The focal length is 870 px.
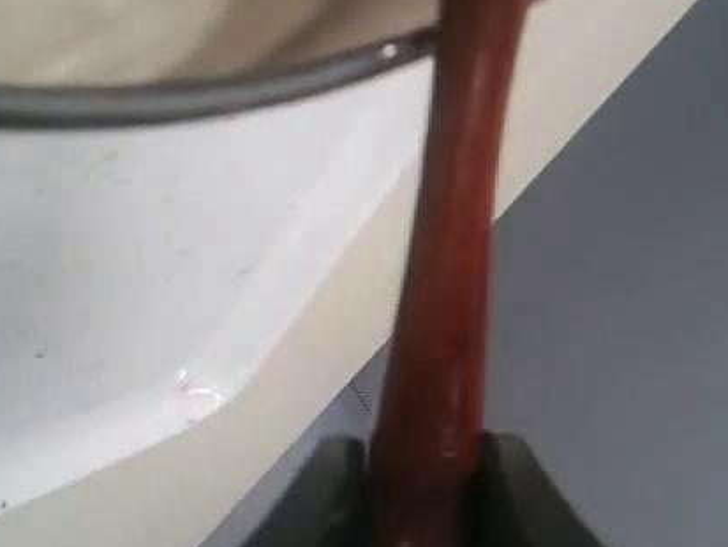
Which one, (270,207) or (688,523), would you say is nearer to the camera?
(270,207)

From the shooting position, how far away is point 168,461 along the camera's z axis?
16.59 inches

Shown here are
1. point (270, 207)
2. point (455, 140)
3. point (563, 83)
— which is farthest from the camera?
point (563, 83)

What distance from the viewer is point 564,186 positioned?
496 mm

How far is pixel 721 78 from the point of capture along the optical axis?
1.461 feet

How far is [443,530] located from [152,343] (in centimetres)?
18.8

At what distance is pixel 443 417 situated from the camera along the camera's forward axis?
0.105m

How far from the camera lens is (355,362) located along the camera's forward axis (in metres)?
0.485

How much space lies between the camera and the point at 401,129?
253mm

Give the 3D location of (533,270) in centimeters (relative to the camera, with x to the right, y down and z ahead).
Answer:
(10.9, -0.2, 55.1)

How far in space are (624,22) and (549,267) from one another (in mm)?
264

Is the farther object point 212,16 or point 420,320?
point 212,16

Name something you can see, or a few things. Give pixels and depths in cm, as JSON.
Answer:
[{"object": "spoon", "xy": [457, 232], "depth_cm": 9.8}]

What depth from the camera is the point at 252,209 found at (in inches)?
9.51

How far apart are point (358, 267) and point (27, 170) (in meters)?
0.187

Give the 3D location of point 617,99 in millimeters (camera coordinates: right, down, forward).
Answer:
(123, -84, 414)

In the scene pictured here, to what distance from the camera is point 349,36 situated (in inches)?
7.74
